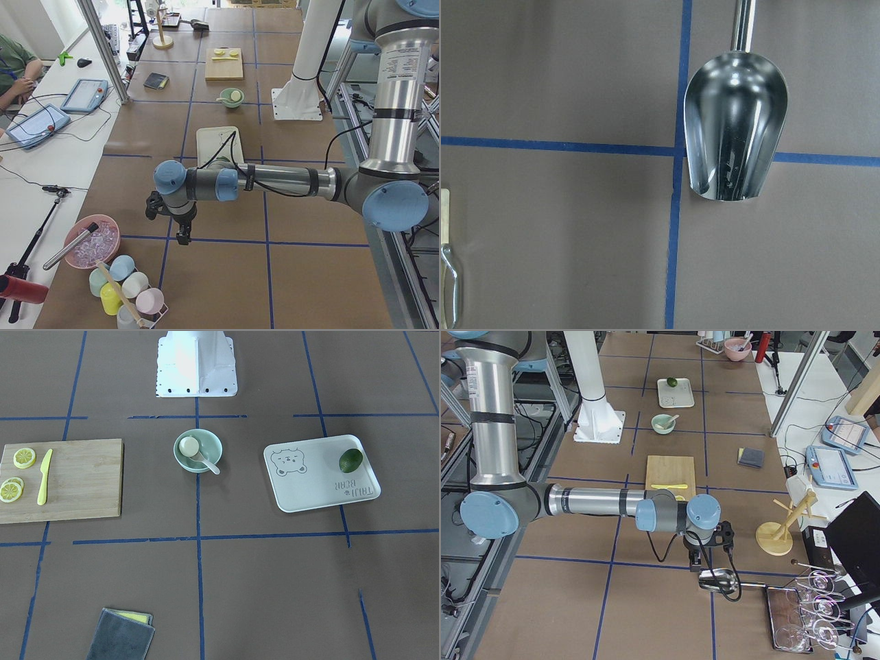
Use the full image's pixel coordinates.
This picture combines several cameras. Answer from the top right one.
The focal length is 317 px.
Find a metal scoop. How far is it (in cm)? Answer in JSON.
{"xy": [736, 131], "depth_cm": 30.6}
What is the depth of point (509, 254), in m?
0.36
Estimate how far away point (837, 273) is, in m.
0.33
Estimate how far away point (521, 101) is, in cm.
35.8
